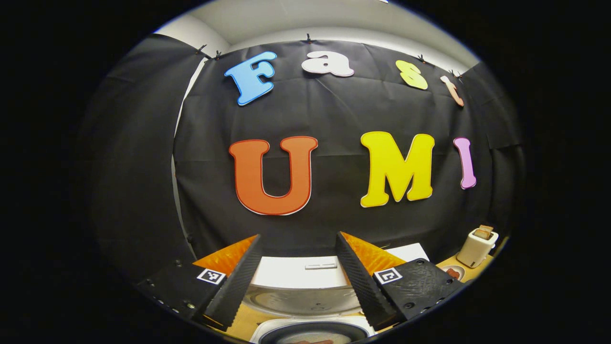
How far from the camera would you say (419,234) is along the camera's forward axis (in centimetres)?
46.1

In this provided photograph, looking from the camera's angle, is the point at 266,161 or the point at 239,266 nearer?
the point at 239,266

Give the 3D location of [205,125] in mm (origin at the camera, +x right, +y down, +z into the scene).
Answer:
(-399, -216, 485)

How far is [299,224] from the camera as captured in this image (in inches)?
18.89

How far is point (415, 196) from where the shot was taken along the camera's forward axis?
1.531ft

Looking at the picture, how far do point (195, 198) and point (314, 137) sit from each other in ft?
1.672

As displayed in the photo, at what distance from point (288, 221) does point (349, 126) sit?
1.365 ft

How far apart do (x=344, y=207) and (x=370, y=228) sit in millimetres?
139

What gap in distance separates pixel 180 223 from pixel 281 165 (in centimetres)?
51.7

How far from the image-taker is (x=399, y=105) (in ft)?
1.507

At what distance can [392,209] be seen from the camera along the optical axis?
1.553 ft

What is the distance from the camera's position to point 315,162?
1.589ft

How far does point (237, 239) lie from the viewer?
0.477 meters

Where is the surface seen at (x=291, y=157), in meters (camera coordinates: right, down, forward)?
(-0.044, -0.059, 0.487)

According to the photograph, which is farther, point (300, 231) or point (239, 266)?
point (300, 231)

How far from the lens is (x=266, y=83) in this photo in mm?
496

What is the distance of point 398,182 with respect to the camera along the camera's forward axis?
0.469m

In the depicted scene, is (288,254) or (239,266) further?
(288,254)

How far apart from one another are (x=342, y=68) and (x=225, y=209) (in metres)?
0.780

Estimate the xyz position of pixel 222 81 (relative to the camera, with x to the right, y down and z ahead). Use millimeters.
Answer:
(-379, -481, 501)

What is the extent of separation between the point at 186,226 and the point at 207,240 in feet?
0.381
